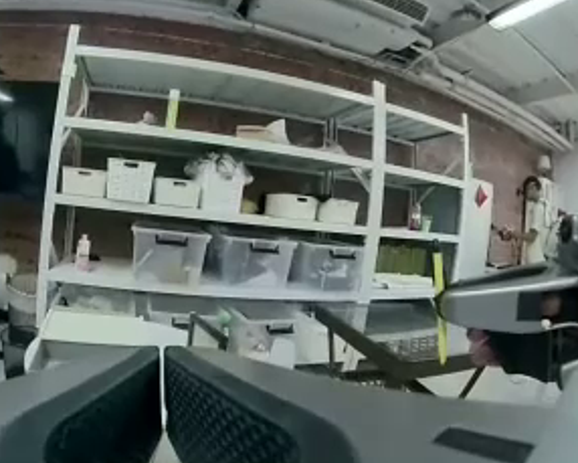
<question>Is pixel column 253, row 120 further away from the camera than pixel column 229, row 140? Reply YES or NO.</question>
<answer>YES</answer>
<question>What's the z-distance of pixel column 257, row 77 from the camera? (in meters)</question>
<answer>1.68 m</answer>
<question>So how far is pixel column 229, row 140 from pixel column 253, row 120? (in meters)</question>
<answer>0.83 m</answer>
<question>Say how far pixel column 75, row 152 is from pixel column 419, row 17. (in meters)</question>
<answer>2.81 m</answer>
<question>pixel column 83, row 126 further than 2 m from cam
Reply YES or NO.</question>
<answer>NO</answer>
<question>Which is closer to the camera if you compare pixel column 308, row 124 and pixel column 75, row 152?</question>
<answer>pixel column 75, row 152</answer>
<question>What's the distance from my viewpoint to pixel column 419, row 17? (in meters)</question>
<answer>2.18 m</answer>
